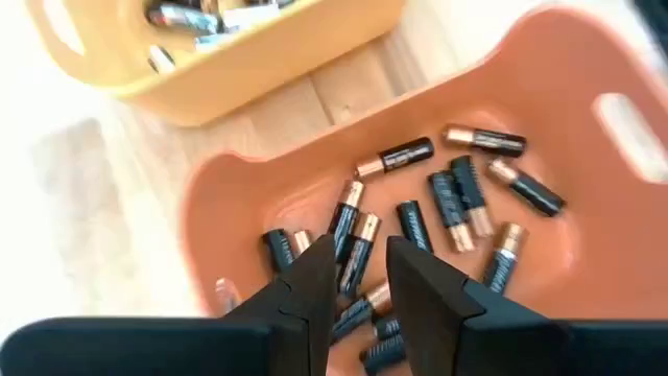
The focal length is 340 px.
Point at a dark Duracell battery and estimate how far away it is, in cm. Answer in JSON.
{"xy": [525, 186], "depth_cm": 19.6}
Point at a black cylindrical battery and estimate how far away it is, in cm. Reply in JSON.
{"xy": [277, 240], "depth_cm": 19.2}
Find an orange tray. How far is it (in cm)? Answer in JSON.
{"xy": [590, 275], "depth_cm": 18.5}
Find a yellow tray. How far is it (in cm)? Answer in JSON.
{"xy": [221, 77], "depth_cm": 16.5}
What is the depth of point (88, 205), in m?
0.21
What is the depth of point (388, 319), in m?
0.18
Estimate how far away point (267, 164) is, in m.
0.17
